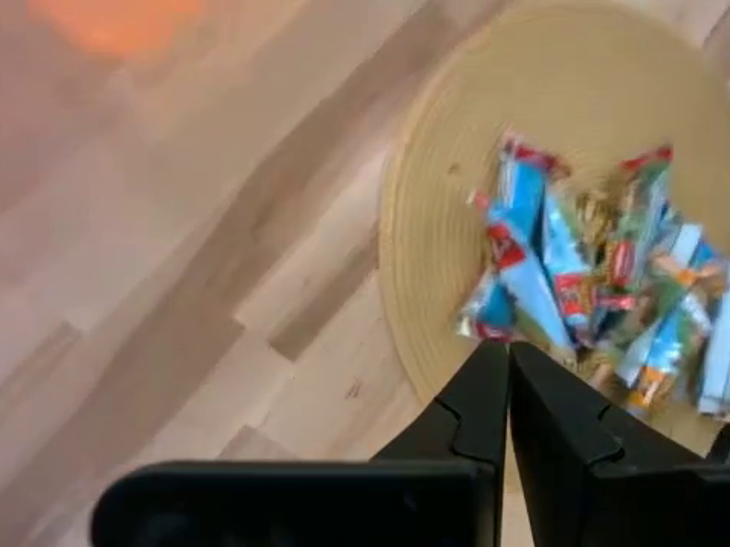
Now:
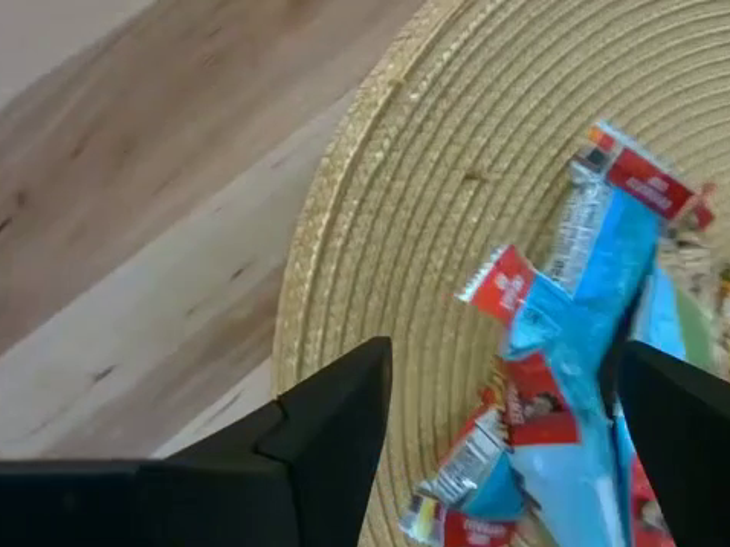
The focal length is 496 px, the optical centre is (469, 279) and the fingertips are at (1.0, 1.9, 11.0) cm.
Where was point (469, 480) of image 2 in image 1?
[482, 302]
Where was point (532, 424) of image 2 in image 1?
[505, 256]
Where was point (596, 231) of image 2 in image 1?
[514, 181]
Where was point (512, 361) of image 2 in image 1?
[490, 227]
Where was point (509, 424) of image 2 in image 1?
[495, 261]
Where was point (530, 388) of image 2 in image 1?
[501, 237]
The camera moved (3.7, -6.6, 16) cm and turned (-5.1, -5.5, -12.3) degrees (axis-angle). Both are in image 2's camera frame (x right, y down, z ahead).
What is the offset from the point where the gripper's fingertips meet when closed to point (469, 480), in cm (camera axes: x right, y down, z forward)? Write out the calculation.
Same point in image 1: (482, 302)
Lens distortion: small
With the camera's turn undone = (482, 302) rotated by (5.1, 5.5, 12.3) degrees = (529, 266)
Parallax in y = 266 - 480 = -214 px
Pixels from centre = 266 - 279 = -13 px
Depth = (focal length × move down - pixels from centre × move ahead) / parallax = (496 × (-6.6) - (-13) × 16) / (-214) = (-3273.6 - (-208)) / (-214) = -3065.6 / (-214) = 14.3 cm
Right of the camera = (x - centre x) × depth / focal length = (469 - 469) × 14.3 / 496 = 0.0 cm
Down from the camera = (y - centre y) × depth / focal length = (480 - 279) × 14.3 / 496 = 5.8 cm
From the fingertips = (right, down, depth) - fingertips = (0.0, 5.8, 14.3) - (1.0, 1.9, 11.0) = (-1.0, 3.9, 3.3) cm
Is that point where the fingertips would close? no
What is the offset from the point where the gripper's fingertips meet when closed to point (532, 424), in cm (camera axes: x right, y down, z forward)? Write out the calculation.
Same point in image 1: (505, 256)
Lens distortion: small
With the camera's turn undone = (505, 256) rotated by (5.1, 5.5, 12.3) degrees = (562, 225)
Parallax in y = 225 - 424 = -199 px
Pixels from centre = 225 - 279 = -54 px
Depth = (focal length × move down - pixels from centre × move ahead) / parallax = (496 × (-6.6) - (-54) × 16) / (-199) = (-3273.6 - (-864)) / (-199) = -2409.6 / (-199) = 12.1 cm
Right of the camera = (x - centre x) × depth / focal length = (532 - 469) × 12.1 / 496 = 1.5 cm
Down from the camera = (y - centre y) × depth / focal length = (424 - 279) × 12.1 / 496 = 3.5 cm
From the fingertips = (right, down, depth) - fingertips = (1.5, 3.5, 12.1) - (1.0, 1.9, 11.0) = (0.5, 1.6, 1.1) cm
Is that point where the fingertips would close? no
